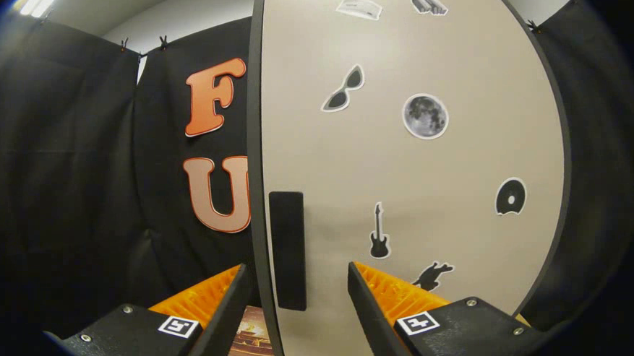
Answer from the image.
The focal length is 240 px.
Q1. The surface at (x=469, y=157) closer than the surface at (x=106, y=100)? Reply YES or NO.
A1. YES

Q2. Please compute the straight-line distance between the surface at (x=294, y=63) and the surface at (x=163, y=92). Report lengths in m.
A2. 0.866

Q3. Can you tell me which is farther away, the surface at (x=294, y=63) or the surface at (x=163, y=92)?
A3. surface at (x=163, y=92)

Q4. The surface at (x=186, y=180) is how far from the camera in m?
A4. 0.753

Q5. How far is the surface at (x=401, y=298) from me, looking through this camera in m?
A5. 0.100

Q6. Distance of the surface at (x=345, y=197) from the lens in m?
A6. 0.224

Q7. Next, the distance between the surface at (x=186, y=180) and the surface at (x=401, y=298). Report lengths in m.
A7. 0.838

